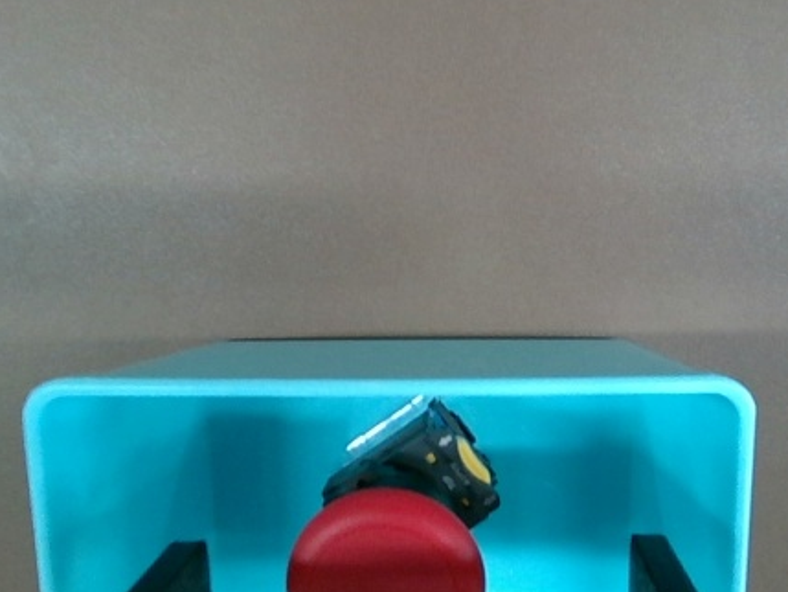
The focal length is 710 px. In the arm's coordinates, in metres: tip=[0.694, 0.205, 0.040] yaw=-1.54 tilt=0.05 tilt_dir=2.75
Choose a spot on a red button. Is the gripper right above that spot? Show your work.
Red button: at (386, 581)
Where the gripper would land: (423, 554)
Gap right in the image ~ -0.006 m
Gap up in the image ~ 0.005 m (measured parallel to the ground, though from here the point appears below the landing spot)
Image right, in the arm's axes = (cos(yaw), sin(yaw)) = (cos(-1.54), sin(-1.54)) = (0.031, -1.000)
Image up, in the arm's axes = (-sin(yaw), cos(yaw)) = (1.000, 0.031)
Move = gap right * image right + gap up * image up = -0.006 * (0.031, -1.000) + 0.005 * (1.000, 0.031) = (0.005, 0.006) m
Goal = tip + move = (0.694, 0.205) + (0.005, 0.006) = (0.699, 0.211) m
Distance to move = sqrt(0.005**2 + 0.006**2) = 0.008 m
Lined up (within 0.02 m)? 0.008 < 0.02, so yes
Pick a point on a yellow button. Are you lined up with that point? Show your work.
Yellow button: at (469, 456)
Where the gripper would land: (423, 554)
Gap right in the image ~ 0.010 m
Gap up in the image ~ 0.016 m
Image right, in the arm's axes = (cos(yaw), sin(yaw)) = (cos(-1.54), sin(-1.54)) = (0.031, -1.000)
Image up, in the arm's axes = (-sin(yaw), cos(yaw)) = (1.000, 0.031)
Move = gap right * image right + gap up * image up = 0.010 * (0.031, -1.000) + 0.016 * (1.000, 0.031) = (0.016, -0.010) m
Goal = tip + move = (0.694, 0.205) + (0.016, -0.010) = (0.710, 0.195) m
Distance to move = sqrt(0.016**2 + (-0.010)**2) = 0.019 m
Lined up (within 0.02 m)? 0.019 < 0.02, so yes
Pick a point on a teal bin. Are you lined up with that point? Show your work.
Teal bin: at (212, 444)
Where the gripper would land: (423, 554)
Gap right in the image ~ -0.071 m
Gap up in the image ~ 0.006 m
Image right, in the arm's axes = (cos(yaw), sin(yaw)) = (cos(-1.54), sin(-1.54)) = (0.031, -1.000)
Image up, in the arm's axes = (-sin(yaw), cos(yaw)) = (1.000, 0.031)
Move = gap right * image right + gap up * image up = -0.071 * (0.031, -1.000) + 0.006 * (1.000, 0.031) = (0.004, 0.071) m
Goal = tip + move = (0.694, 0.205) + (0.004, 0.071) = (0.698, 0.276) m
Distance to move = sqrt(0.004**2 + 0.071**2) = 0.071 m
Lined up (within 0.02 m)? 0.071 >= 0.02, so no
